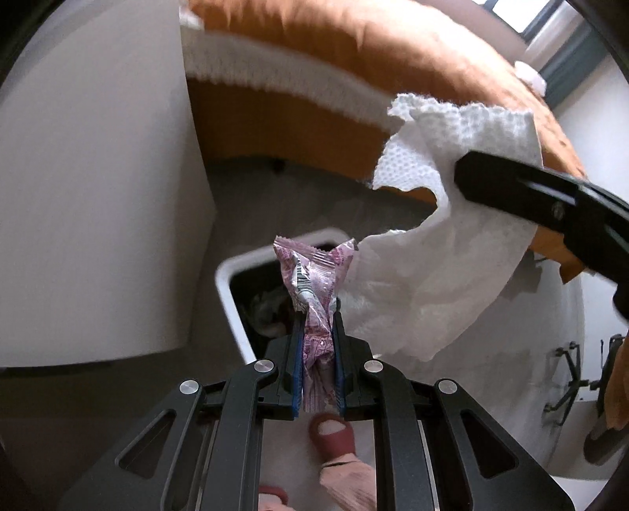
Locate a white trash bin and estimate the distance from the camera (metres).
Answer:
(232, 299), 0.324 metres

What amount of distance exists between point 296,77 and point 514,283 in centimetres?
117.2

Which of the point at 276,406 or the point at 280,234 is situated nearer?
the point at 276,406

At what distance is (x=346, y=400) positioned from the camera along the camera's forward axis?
2.61 inches

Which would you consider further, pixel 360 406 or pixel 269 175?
pixel 269 175

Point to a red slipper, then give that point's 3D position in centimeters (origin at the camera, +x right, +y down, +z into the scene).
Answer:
(334, 432), at (5.4, 44.2, 51.9)

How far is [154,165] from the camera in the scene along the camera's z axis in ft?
0.712

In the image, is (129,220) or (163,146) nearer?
(129,220)

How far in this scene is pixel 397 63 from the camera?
0.913 ft

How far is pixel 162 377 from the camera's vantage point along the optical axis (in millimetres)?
494

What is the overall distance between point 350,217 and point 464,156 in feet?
2.237

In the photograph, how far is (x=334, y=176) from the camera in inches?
30.21

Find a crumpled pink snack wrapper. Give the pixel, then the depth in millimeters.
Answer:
(315, 275), 137 millimeters

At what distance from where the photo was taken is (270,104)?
1.226ft

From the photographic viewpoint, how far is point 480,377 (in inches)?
27.40

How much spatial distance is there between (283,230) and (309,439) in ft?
1.942

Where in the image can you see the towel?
(440, 267)

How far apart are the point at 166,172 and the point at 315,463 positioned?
0.754m

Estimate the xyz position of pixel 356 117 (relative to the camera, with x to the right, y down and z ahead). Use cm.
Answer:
(7.9, -26.9, 38.3)

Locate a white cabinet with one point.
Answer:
(98,177)

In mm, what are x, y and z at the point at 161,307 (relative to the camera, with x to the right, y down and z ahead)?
(-239, 68, 323)

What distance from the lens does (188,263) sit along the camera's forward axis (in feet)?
1.421
